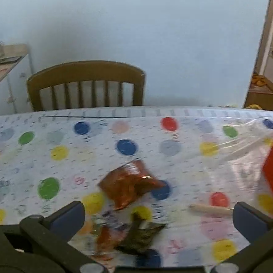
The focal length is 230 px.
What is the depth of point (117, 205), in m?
0.332
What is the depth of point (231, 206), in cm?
38.3
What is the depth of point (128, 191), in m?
0.346
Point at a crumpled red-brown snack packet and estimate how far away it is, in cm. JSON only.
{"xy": [129, 182], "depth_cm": 34.7}
